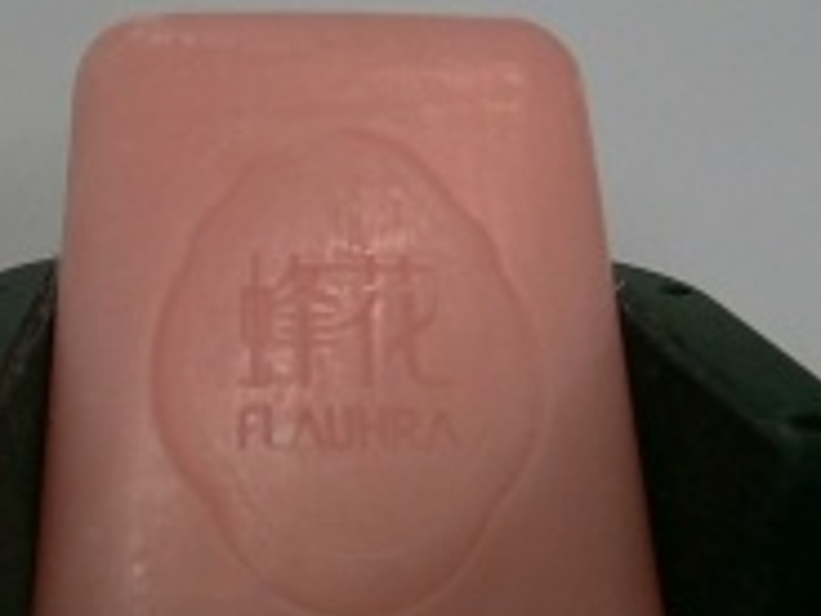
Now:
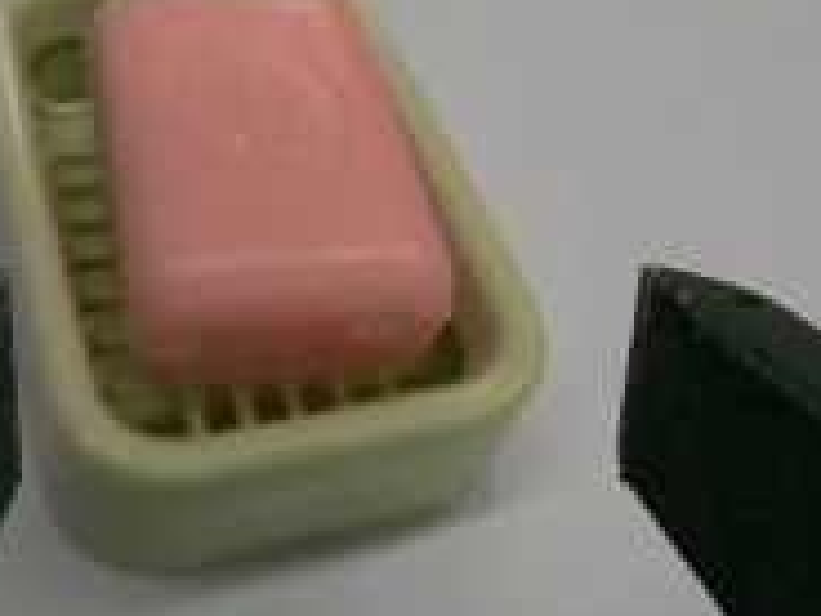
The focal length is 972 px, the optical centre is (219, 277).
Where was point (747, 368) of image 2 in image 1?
on the gripper
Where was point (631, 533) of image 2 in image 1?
out of view
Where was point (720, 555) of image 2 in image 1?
on the gripper
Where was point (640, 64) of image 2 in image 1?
out of view
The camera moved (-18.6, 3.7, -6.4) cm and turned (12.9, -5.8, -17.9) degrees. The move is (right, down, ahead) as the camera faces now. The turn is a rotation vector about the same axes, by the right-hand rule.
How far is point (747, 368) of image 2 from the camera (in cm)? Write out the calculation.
In image 1: it moves with the camera, so can't triangulate
Depth by eye ≈ 8.0 cm
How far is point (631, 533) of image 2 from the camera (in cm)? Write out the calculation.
In image 1: out of view, so can't triangulate
Depth by eye ≈ 17.6 cm
